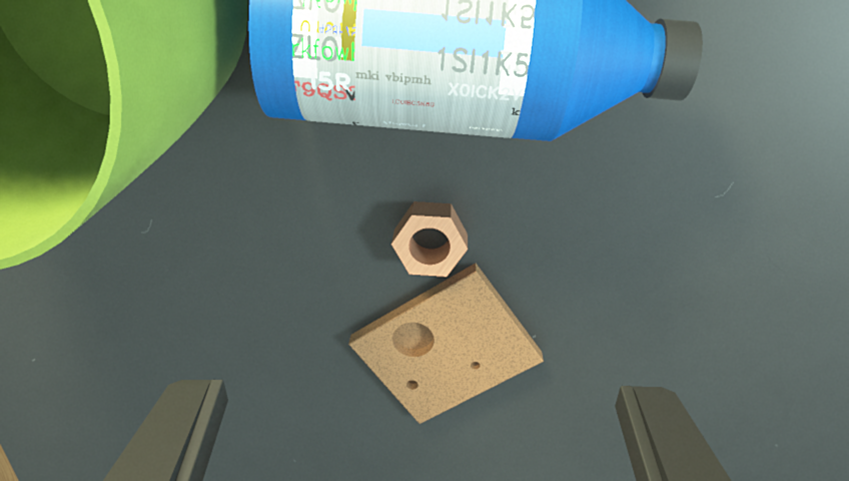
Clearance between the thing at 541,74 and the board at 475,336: 8 cm
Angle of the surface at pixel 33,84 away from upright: 6°
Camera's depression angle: 63°
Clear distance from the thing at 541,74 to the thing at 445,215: 5 cm
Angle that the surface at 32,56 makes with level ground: 0°
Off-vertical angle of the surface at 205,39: 2°
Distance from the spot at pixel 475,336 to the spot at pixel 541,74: 16 cm
